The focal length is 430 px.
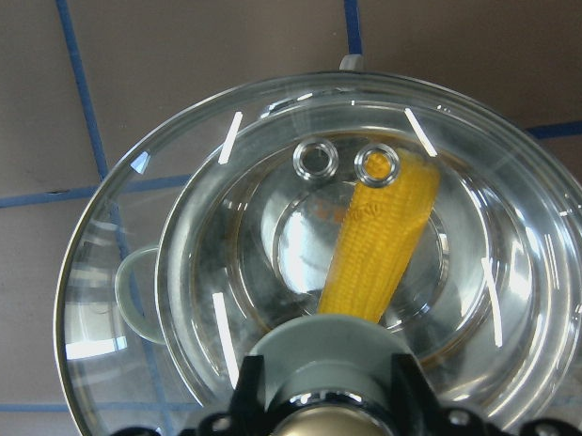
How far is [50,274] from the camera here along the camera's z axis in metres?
0.447

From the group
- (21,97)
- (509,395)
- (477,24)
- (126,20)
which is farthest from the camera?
(21,97)

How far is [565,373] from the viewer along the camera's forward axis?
213 millimetres

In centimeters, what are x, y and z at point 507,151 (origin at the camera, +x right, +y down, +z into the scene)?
(10.0, -3.1, 19.8)

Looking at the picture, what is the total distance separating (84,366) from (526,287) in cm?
23.2

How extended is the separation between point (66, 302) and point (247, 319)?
103 millimetres

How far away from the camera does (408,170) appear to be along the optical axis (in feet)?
0.772

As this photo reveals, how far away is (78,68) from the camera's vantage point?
0.382 m

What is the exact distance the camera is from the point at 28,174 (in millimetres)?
420

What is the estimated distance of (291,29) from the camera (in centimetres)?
34.0

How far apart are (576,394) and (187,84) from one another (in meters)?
0.341

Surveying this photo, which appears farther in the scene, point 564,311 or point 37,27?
point 37,27

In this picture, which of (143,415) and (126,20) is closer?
(143,415)

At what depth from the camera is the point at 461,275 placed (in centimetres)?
25.8

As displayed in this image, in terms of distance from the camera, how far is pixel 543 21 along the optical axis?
1.005ft

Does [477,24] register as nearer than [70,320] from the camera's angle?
No

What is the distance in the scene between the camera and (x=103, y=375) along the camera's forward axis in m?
0.227

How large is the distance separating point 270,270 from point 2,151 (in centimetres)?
31.6

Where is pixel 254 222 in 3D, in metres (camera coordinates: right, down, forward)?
(-0.022, 0.003, 0.264)

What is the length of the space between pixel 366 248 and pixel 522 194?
0.293ft

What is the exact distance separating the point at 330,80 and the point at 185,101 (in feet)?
0.676

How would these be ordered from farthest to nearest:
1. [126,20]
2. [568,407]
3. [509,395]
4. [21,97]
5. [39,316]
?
1. [39,316]
2. [21,97]
3. [126,20]
4. [509,395]
5. [568,407]

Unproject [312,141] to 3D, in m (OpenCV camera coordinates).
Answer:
(0.011, -0.041, 0.230)
